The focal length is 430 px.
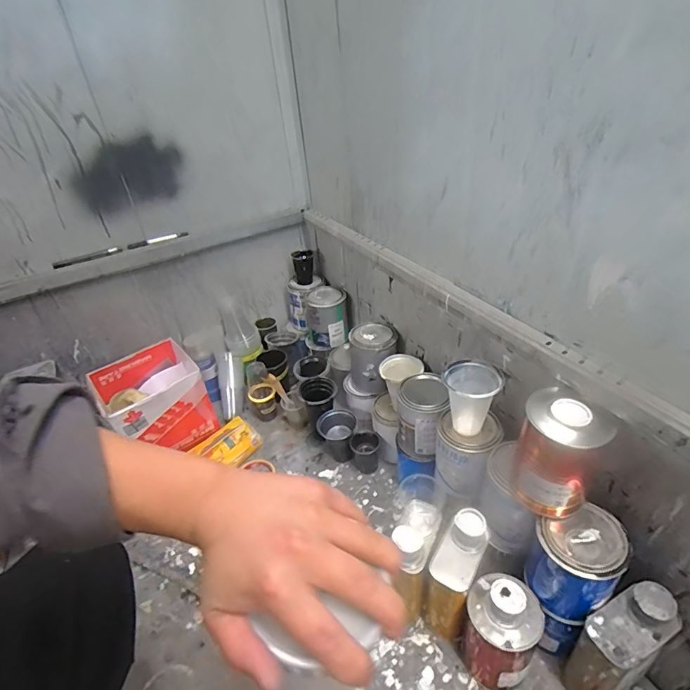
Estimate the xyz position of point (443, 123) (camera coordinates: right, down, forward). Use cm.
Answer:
(15.0, -33.7, 65.6)

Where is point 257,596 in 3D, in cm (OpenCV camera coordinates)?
(-5.2, 14.8, 25.5)

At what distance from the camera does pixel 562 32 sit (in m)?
0.45

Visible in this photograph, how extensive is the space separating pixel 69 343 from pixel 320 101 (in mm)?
833

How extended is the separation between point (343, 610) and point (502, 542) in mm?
498

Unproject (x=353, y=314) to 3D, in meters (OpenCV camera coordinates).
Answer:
(0.023, -0.080, 1.135)

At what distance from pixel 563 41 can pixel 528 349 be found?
1.161ft

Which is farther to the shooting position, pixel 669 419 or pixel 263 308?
pixel 263 308

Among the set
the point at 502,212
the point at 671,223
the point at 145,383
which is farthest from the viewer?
the point at 145,383

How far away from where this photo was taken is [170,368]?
3.882 feet

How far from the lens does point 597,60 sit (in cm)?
42.8

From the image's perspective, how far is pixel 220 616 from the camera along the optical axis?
0.27 metres

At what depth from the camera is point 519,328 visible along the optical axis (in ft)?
2.02

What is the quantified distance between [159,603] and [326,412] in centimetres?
48.4

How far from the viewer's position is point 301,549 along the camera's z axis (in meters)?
0.26

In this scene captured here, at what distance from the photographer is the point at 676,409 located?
45.9cm

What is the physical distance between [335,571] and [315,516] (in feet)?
0.11

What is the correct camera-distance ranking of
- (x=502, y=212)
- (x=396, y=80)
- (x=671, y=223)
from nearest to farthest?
(x=671, y=223)
(x=502, y=212)
(x=396, y=80)

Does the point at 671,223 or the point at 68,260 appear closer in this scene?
the point at 671,223

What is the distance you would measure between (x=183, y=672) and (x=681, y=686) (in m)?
0.74

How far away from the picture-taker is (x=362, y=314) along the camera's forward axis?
111.3 cm

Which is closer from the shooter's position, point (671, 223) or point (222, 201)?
point (671, 223)

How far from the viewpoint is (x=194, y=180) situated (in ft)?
3.59
